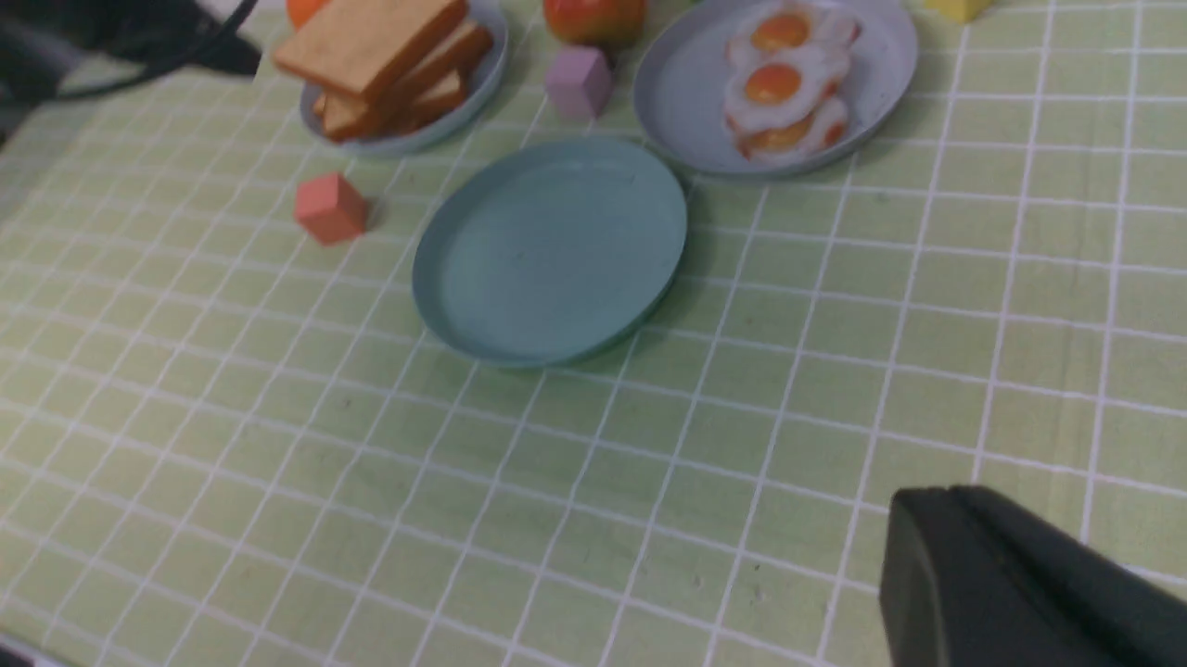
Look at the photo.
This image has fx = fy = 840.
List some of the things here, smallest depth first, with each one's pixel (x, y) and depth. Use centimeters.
- teal plate: [551, 254]; 55.7 cm
- purple block: [579, 84]; 59.4 cm
- red cube: [327, 207]; 60.3 cm
- gray plate: [680, 82]; 60.7 cm
- bread slice: [358, 49]; 63.5 cm
- bread slice: [441, 99]; 64.1 cm
- bread slice: [345, 118]; 65.5 cm
- gray plate: [485, 80]; 67.0 cm

